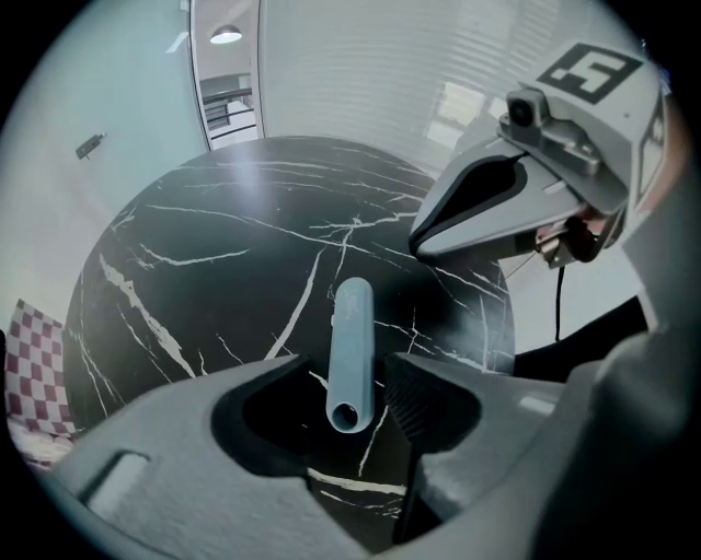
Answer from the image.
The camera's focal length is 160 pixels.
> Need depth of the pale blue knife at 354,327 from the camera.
Close to 10.9 cm.
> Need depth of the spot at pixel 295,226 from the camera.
Close to 19.0 cm.
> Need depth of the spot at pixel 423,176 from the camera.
Close to 33.4 cm.
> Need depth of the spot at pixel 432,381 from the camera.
Close to 5.6 cm.
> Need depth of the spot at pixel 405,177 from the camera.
Close to 31.2 cm.
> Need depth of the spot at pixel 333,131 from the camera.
Close to 43.4 cm.
